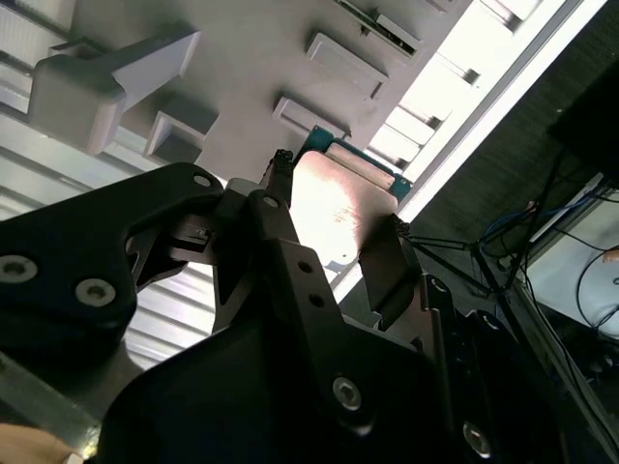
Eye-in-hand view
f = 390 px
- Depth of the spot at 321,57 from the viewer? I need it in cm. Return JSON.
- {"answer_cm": 24.8}
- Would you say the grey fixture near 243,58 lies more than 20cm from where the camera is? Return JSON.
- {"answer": true}
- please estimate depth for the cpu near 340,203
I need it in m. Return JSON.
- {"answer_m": 0.144}
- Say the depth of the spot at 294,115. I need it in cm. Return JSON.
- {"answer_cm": 27.2}
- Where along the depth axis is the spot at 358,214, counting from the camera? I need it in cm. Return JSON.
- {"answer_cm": 14.7}
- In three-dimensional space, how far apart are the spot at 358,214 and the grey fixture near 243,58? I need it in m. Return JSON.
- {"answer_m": 0.172}
